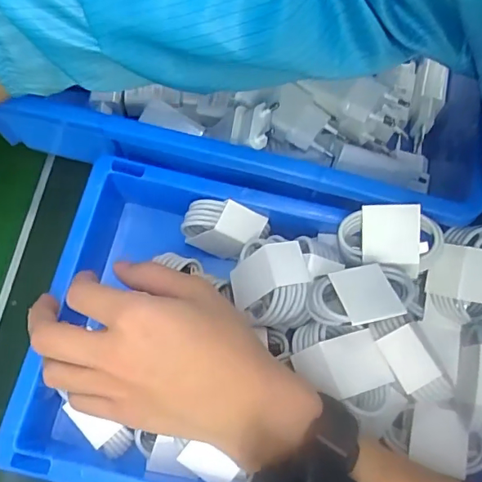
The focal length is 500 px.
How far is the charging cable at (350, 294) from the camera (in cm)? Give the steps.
Edge pixels: (307, 309), (393, 287)
Real size ≈ 5.4 cm
Apparent size = √((393 − 307)² + (309 − 287)²) = 89 px
Distance = focal length × real size / apparent size = 500 × 5.4 / 89 = 30.3 cm
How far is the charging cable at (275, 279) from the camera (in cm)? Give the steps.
Edge pixels: (273, 242), (274, 328)
Real size ≈ 5.8 cm
Apparent size = √((274 − 273)² + (328 − 242)²) = 86 px
Distance = focal length × real size / apparent size = 500 × 5.8 / 86 = 33.7 cm
